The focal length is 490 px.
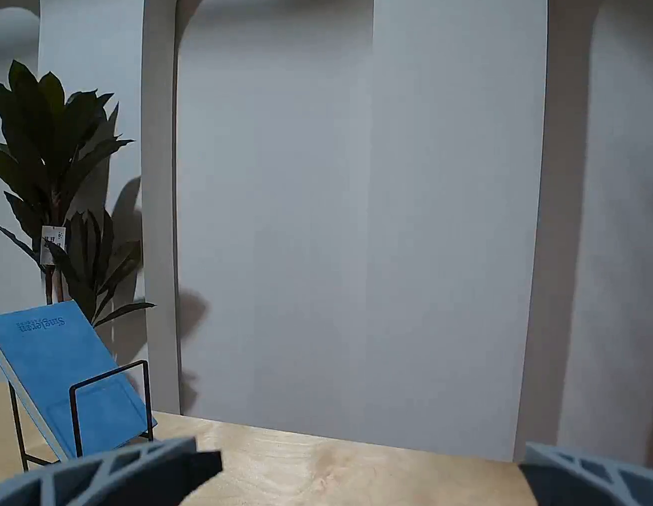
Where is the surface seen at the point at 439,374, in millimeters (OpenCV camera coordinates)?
(345, 368, 1450)

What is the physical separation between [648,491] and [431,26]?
1517 millimetres

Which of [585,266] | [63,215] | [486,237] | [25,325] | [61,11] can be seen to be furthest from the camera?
[61,11]

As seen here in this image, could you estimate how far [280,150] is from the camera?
1753mm

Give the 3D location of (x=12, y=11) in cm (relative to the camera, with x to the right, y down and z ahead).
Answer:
(-140.4, -110.1, 207.9)

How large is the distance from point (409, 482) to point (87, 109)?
1424 mm

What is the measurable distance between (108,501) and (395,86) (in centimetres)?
147.8

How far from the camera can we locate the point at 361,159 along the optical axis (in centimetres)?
166.4

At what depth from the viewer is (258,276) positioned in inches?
71.14

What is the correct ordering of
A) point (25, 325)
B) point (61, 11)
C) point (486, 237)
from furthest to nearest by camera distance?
point (61, 11) > point (486, 237) > point (25, 325)

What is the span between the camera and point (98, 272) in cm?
164.3

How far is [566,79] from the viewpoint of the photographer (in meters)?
1.470

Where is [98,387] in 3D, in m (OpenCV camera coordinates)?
(-0.294, 0.168, 0.605)

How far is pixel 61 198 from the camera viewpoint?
158.8 cm

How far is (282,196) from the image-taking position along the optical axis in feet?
5.778

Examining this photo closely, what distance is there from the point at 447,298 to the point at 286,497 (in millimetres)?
991

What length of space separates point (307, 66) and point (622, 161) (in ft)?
3.529

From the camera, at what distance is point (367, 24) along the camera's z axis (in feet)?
5.365

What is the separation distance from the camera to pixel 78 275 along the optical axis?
162.2 centimetres

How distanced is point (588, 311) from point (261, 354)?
1164 mm

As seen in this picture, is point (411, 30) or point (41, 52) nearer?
point (411, 30)

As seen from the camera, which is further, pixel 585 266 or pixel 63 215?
pixel 63 215

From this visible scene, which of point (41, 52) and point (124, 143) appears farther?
point (41, 52)
